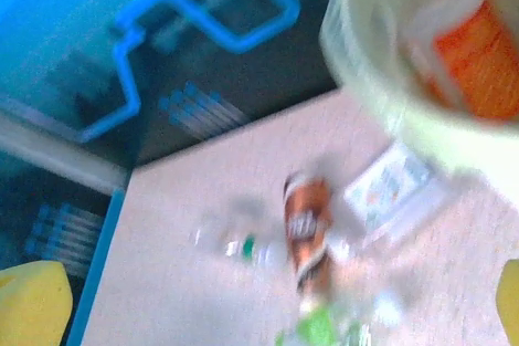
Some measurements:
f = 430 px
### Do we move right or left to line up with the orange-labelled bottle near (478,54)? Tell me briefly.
It's right for the orange-labelled bottle near (478,54).

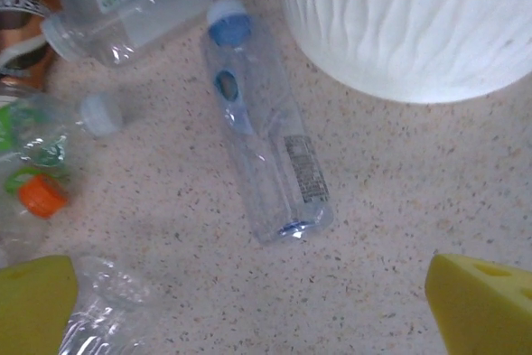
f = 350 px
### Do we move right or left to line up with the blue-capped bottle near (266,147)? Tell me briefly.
It's right for the blue-capped bottle near (266,147).

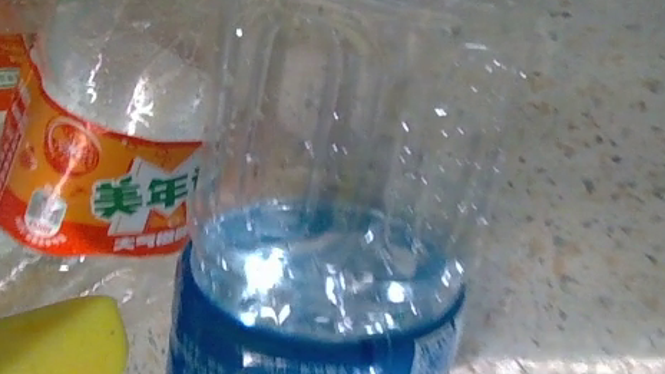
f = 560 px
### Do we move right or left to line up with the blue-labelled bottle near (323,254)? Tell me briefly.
It's left for the blue-labelled bottle near (323,254).

